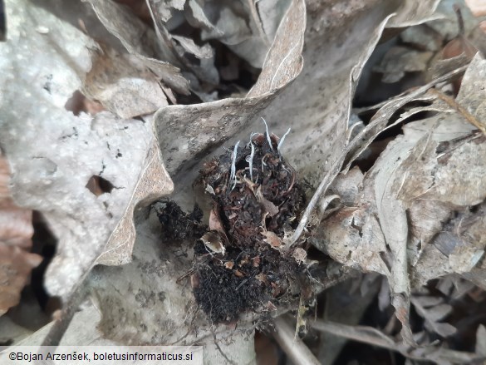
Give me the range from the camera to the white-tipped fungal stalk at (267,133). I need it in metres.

0.153 metres

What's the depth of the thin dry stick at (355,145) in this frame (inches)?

6.3 inches

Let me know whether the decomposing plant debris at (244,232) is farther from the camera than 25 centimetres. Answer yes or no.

no

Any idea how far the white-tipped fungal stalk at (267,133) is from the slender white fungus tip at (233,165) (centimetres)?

1.1 centimetres

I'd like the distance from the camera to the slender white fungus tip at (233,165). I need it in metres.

0.150 metres

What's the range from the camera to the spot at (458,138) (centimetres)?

15.0 centimetres

